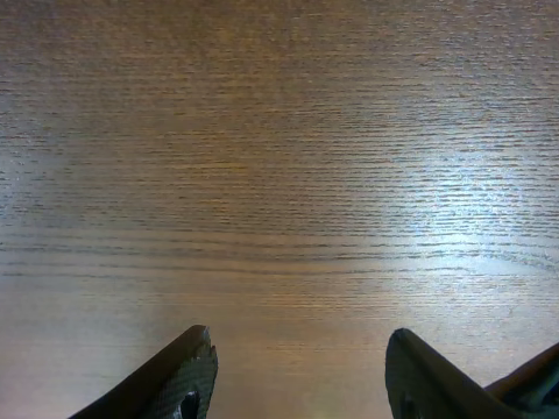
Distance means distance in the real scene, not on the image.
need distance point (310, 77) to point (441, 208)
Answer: 8.8 centimeters
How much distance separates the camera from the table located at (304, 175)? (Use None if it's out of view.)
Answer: 16.8 centimeters
